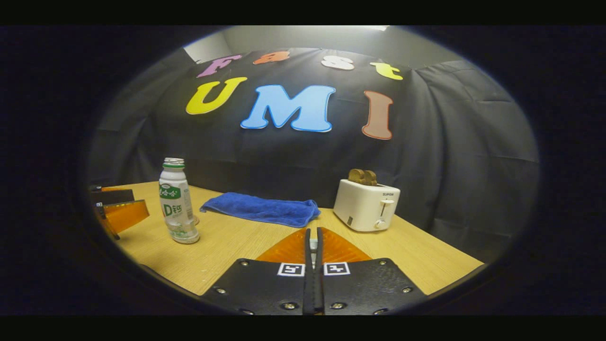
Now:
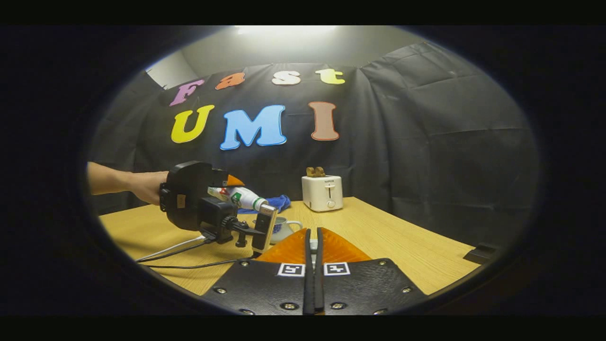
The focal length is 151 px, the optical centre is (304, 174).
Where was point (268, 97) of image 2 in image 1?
[315, 77]
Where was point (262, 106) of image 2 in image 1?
[307, 85]
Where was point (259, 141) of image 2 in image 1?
[295, 124]
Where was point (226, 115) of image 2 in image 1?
[259, 89]
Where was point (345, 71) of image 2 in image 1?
[402, 69]
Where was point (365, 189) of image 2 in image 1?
[406, 205]
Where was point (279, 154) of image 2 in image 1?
[316, 144]
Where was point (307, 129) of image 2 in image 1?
[358, 120]
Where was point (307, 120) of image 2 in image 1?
[359, 110]
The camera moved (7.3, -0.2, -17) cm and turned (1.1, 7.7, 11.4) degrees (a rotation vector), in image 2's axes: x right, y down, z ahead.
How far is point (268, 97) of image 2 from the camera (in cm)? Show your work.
In image 1: (315, 77)
Lens distortion: too large to triangulate
Depth by eye ~ 75.2 cm
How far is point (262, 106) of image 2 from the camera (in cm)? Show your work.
In image 1: (307, 85)
Lens distortion: too large to triangulate
Depth by eye ~ 73.2 cm
